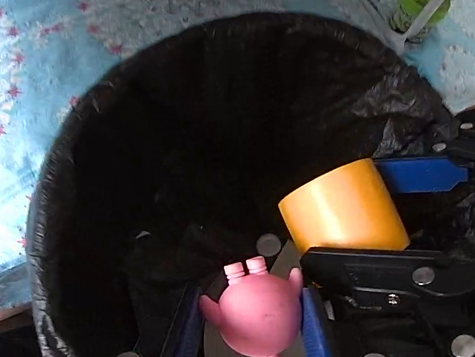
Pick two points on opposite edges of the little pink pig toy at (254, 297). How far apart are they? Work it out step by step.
Physical size ≈ 3.1 cm
Edge pixels: (237, 353), (265, 264)
Size in pixels = √((265 - 237)² + (353 - 264)²) = 93 px
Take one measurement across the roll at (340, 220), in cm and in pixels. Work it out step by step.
Physical size ≈ 4.4 cm
Edge pixels: (293, 240), (392, 199)
Size in pixels = √((392 - 293)² + (240 - 199)²) = 107 px
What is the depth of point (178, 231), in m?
0.252
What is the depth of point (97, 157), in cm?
12.7
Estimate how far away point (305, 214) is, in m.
0.137
